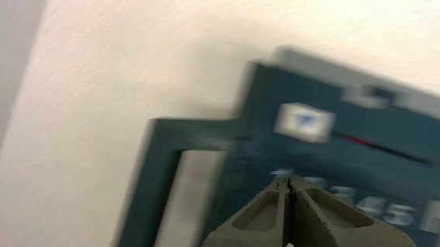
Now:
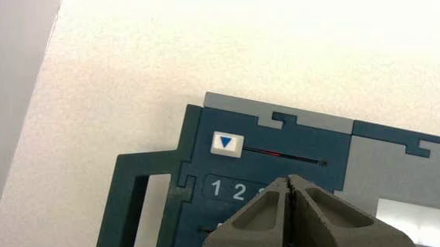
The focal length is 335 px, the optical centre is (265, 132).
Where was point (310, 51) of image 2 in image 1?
out of view
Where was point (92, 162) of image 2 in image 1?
[116, 113]
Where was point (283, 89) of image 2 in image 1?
[366, 46]
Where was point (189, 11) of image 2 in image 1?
out of view
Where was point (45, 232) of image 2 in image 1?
[56, 191]
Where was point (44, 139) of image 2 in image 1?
[57, 77]
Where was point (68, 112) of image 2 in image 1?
[89, 46]
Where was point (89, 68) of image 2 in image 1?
out of view
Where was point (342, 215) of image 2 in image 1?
on the gripper
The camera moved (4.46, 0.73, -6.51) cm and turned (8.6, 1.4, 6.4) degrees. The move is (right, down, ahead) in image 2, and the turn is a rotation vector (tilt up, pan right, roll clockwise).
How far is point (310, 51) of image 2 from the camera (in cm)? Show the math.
Match in image 1: out of view, so can't triangulate
Depth by eye: about 32.2 cm
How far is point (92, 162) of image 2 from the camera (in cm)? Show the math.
Match in image 1: (116, 113)
Lens distortion: small
Without the rotation = (116, 113) rotated by (-8.6, -1.4, -6.4) degrees = (107, 181)
Disparity in y = 181 - 162 = 19 px
Pixels from centre = 181 - 132 = 49 px
Depth = (focal length * move down - pixels from centre * move ahead) / disparity = (335 * 0.73 - 49 * (-6.51)) / 19 = (244.55 - (-318.99)) / 19 = 563.54 / 19 = 29.7 cm
